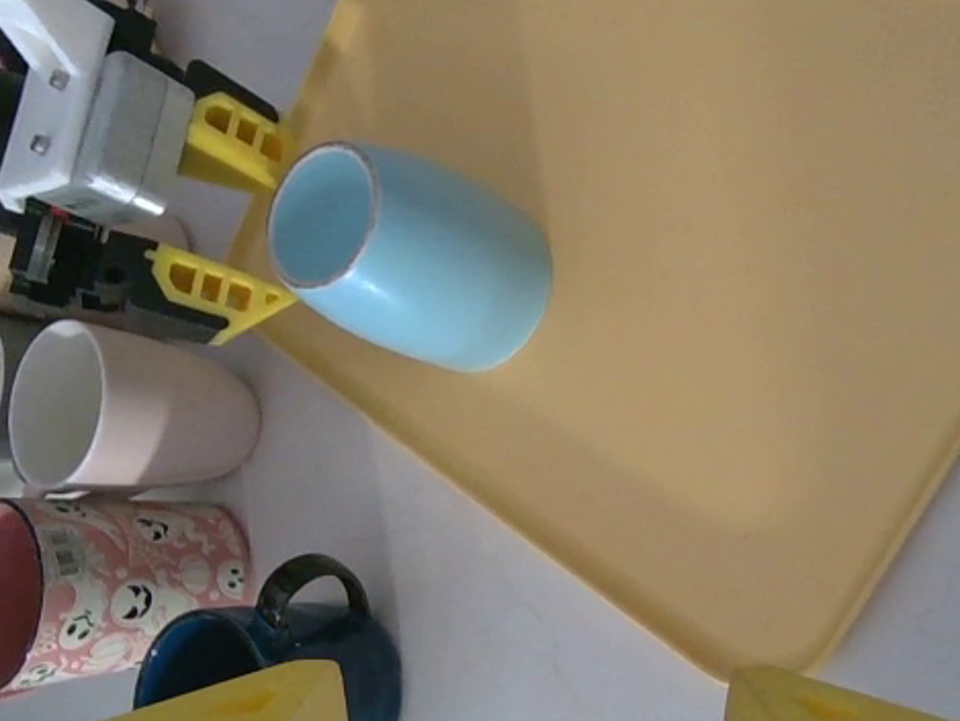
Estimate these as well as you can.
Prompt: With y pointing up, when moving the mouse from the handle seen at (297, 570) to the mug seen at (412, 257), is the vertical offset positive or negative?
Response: Positive

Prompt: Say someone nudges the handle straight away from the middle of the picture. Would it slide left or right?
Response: Left

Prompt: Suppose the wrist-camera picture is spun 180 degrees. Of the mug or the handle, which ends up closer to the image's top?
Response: The handle

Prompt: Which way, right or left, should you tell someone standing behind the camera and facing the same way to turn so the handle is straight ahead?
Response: Left

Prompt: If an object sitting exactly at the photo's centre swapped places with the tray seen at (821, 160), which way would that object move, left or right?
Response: Right

